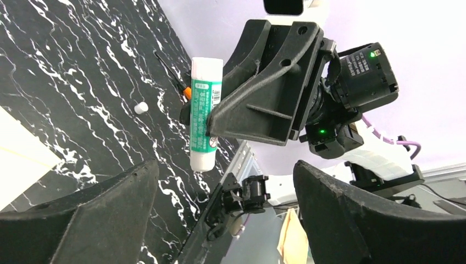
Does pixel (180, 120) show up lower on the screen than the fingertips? No.
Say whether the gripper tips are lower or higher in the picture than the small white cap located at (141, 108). Lower.
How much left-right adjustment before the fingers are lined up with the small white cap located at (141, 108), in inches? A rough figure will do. 7 in to the left.
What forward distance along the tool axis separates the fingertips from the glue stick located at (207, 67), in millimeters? 37 mm.
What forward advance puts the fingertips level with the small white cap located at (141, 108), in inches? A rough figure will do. 11 in.
